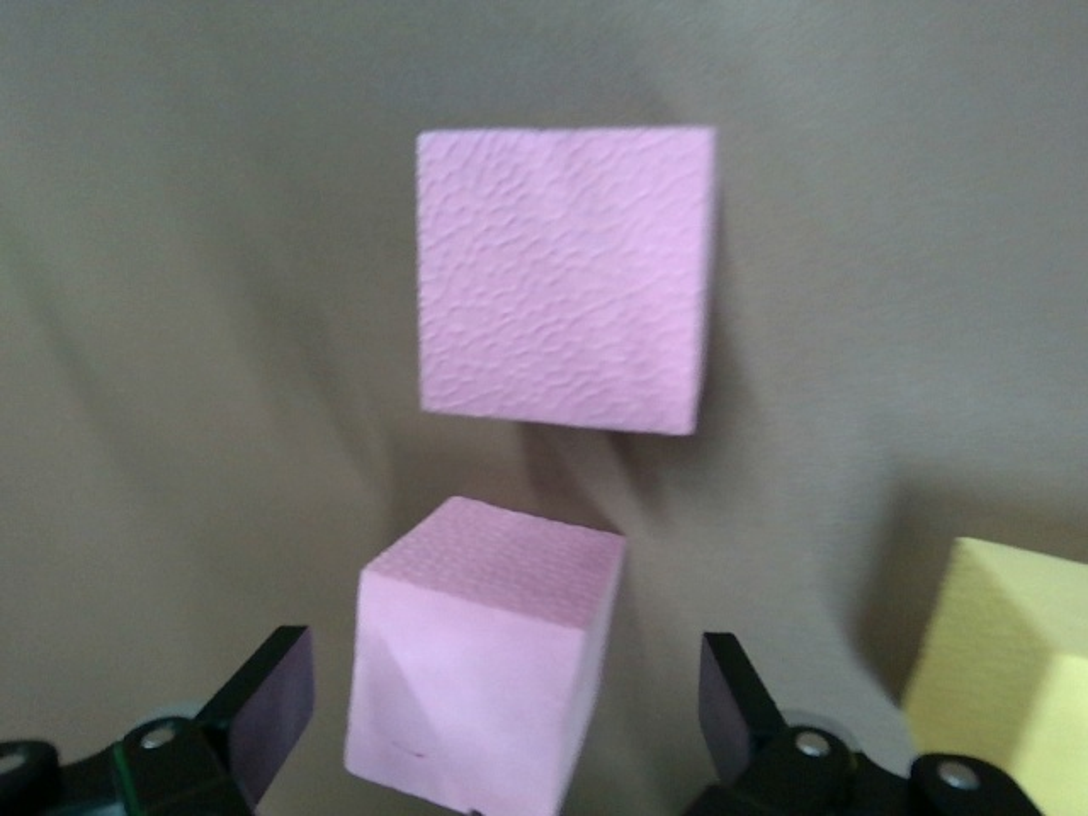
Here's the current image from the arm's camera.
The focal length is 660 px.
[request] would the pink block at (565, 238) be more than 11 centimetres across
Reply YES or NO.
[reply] NO
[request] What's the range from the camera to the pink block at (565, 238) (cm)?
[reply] 13.2 centimetres
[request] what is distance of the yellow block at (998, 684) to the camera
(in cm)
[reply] 14.8 centimetres
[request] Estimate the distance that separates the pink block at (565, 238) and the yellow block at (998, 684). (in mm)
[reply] 139 millimetres
